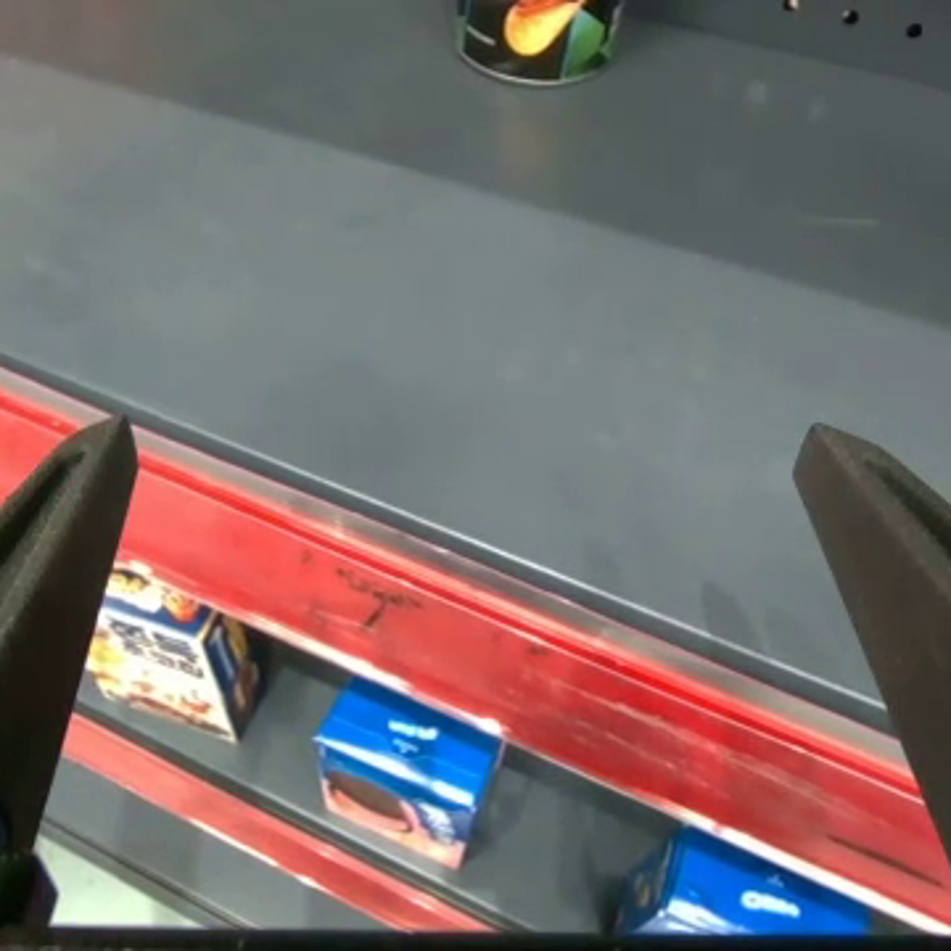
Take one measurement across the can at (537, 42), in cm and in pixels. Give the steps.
Physical span: about 7.0 cm
Edges: (458, 42), (611, 42)
Span in the image = 611 - 458 = 153 px
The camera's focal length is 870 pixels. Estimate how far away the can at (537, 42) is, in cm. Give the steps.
Depth = focal length * physical span / span in the image = 870 * 7.0 / 153 = 39.8 cm
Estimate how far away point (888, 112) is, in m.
0.403
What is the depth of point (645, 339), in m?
0.311
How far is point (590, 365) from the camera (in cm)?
30.1
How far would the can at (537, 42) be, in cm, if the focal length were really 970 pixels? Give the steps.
Depth = focal length * physical span / span in the image = 970 * 7.0 / 153 = 44.4 cm
